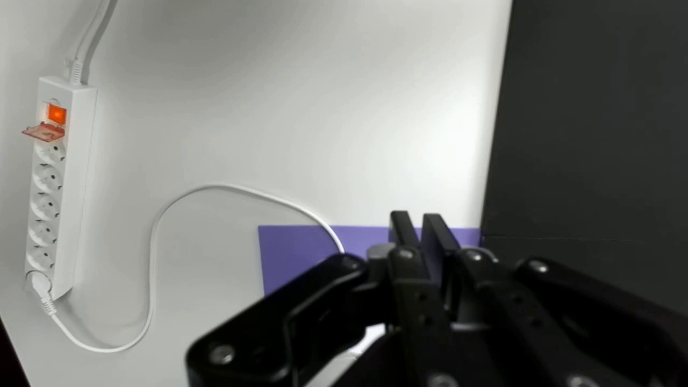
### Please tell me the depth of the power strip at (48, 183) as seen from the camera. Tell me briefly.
Maybe 520mm.

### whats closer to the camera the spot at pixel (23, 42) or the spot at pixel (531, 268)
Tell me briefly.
I'd say the spot at pixel (531, 268).

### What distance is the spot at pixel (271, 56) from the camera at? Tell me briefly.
Around 477mm.

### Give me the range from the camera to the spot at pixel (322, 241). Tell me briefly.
Close to 552mm.

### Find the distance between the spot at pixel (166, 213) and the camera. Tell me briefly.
Maybe 559mm.

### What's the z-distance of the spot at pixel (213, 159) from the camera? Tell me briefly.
It's 526mm away.

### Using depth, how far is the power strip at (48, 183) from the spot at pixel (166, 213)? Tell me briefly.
It's about 149mm.

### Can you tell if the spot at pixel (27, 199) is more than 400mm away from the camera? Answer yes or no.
yes

